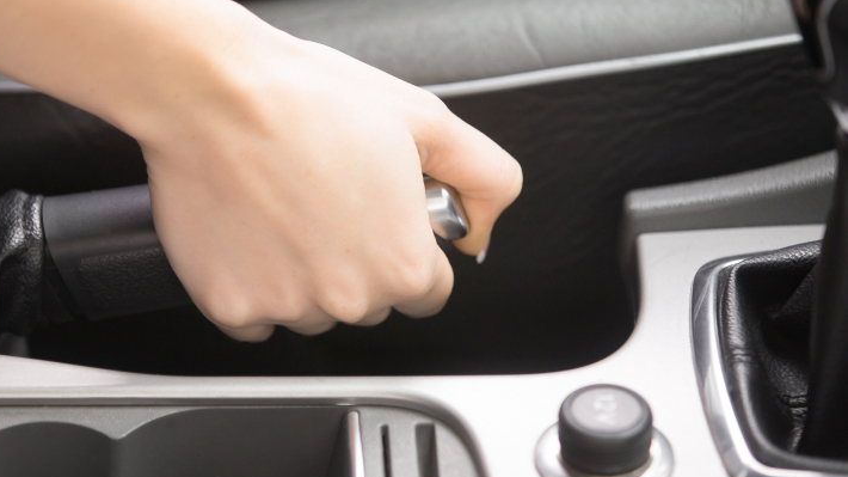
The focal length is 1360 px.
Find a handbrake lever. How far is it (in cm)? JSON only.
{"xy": [135, 252], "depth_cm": 53.1}
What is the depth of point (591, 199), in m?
0.583
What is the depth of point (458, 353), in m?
0.645
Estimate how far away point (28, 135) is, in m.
0.597
